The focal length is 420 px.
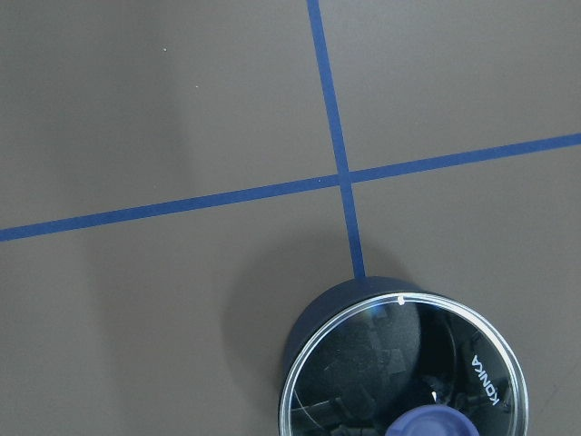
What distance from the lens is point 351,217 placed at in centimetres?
37.3

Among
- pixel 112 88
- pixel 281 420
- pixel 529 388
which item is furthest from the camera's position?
pixel 529 388

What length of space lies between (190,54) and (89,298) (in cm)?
22.6

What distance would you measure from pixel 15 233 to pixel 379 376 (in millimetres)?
338

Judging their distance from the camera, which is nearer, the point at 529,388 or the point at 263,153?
the point at 263,153

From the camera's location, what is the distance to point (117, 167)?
0.360 meters

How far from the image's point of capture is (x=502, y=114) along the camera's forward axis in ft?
1.228

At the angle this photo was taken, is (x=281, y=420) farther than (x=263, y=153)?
No

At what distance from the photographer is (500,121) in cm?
37.5

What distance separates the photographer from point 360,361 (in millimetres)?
370

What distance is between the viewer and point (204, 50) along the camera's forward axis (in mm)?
358

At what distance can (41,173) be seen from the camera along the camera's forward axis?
0.357 m

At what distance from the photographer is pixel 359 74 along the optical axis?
0.366m

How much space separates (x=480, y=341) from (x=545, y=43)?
0.268 meters

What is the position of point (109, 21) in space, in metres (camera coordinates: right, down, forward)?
(-0.152, -0.167, 0.353)

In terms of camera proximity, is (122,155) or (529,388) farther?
(529,388)

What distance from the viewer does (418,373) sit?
14.78 inches

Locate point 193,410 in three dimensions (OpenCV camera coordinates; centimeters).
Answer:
(-8.6, 16.9, 37.5)

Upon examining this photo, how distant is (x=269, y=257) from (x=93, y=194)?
0.159 metres

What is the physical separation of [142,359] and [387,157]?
279 mm

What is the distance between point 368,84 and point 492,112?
114 millimetres

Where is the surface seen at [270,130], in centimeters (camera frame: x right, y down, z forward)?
(-1.7, -7.7, 36.5)

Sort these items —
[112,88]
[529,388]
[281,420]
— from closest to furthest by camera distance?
[281,420] < [112,88] < [529,388]
